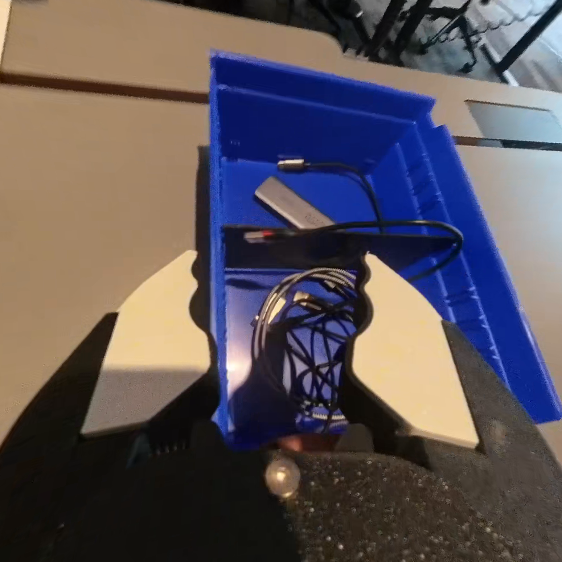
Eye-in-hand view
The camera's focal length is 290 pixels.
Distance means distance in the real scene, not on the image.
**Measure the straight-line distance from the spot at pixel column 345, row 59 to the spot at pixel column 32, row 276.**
approximately 49.5 cm

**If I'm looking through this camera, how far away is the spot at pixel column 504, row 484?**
approximately 5.2 cm

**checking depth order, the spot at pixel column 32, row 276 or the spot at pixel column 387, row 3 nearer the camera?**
the spot at pixel column 32, row 276

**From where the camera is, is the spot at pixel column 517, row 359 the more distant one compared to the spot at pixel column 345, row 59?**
nope

